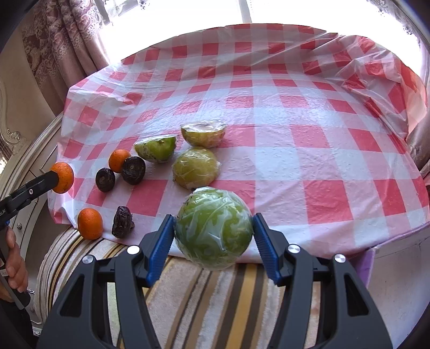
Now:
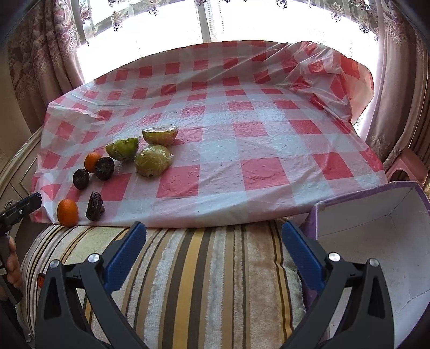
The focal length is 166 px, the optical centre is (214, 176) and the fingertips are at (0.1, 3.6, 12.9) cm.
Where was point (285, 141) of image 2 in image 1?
[348, 158]
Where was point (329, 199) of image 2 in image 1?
[385, 243]
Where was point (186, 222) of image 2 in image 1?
[238, 259]
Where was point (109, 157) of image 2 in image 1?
[139, 158]
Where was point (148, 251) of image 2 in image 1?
[193, 296]
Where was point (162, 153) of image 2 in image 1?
[208, 162]
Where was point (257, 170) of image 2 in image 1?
[321, 197]
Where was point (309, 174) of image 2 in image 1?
[371, 207]
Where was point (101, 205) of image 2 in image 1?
[130, 222]
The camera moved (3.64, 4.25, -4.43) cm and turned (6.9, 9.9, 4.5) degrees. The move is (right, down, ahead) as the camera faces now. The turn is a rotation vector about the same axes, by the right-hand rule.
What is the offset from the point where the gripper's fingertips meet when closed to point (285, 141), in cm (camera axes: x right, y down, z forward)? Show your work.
Match in image 1: (348, 158)
Lens distortion: too large to triangulate
Depth by eye ≈ 25.0 cm
Right of the camera ≈ 11.6 cm
Down from the camera ≈ -5.8 cm
Offset = (right, down, depth) - fingertips = (11.6, -5.8, 25.0) - (0.1, 3.6, 12.9) = (11.5, -9.4, 12.1) cm
Between the fingers? no
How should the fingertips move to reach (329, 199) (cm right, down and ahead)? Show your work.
Match in image 1: (385, 243)
Lens distortion: too large to triangulate
Depth by eye ≈ 15.7 cm
Right of the camera ≈ 13.4 cm
Down from the camera ≈ 2.6 cm
Offset = (right, down, depth) - fingertips = (13.4, 2.6, 15.7) - (0.1, 3.6, 12.9) = (13.3, -1.0, 2.8) cm
Between the fingers? no
